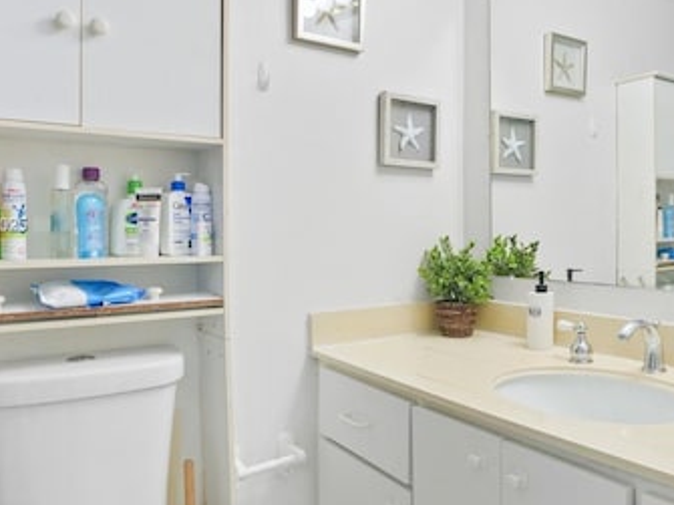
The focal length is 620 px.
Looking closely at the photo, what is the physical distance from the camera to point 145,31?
141 centimetres

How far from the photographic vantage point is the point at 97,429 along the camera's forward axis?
1.42m

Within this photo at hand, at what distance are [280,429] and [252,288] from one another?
0.41 meters

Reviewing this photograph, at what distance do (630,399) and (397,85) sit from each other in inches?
45.6

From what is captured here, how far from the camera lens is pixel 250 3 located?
1.71 m

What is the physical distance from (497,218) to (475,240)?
0.12m

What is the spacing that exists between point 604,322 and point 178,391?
1143mm

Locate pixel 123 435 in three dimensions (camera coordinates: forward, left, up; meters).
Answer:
(1.44, 0.45, -0.40)

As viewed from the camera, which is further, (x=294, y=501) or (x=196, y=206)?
(x=294, y=501)

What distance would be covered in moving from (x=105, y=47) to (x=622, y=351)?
1433 mm

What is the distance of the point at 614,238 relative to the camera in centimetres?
161

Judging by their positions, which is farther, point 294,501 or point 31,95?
point 294,501

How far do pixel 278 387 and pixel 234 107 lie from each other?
30.6 inches

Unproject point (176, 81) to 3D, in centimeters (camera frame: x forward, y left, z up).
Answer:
(145, 36, 39)

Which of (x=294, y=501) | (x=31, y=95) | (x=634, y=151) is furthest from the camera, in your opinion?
(x=294, y=501)

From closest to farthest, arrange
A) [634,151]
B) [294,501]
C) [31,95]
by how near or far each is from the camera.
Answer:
[31,95], [634,151], [294,501]

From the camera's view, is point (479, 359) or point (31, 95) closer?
point (31, 95)

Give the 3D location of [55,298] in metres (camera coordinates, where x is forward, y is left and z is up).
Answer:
(1.37, 0.57, -0.09)

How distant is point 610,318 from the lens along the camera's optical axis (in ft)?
5.25

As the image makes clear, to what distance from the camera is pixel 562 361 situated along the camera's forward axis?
159 centimetres

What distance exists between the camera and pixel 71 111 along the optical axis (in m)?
1.35

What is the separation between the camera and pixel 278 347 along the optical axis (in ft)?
5.85

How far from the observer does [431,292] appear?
2028 millimetres
